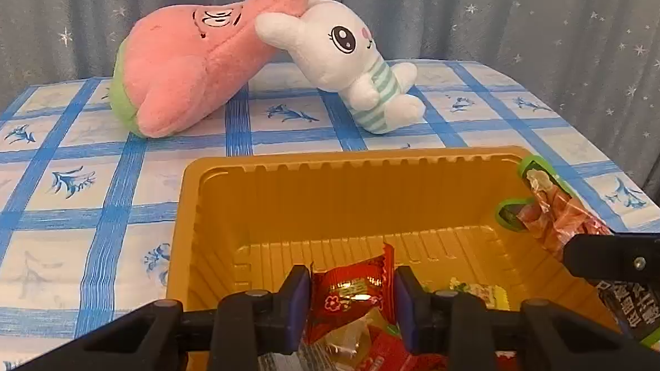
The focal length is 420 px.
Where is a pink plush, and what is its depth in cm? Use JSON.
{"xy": [183, 58], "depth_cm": 35.9}
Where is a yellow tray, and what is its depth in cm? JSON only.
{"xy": [254, 217], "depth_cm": 29.5}
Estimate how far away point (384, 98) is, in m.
0.422
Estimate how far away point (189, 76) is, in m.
0.353
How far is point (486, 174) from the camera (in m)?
0.323
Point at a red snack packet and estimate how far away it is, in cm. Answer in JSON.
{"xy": [344, 293], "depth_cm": 14.5}
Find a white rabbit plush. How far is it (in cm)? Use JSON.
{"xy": [331, 46], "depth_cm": 37.5}
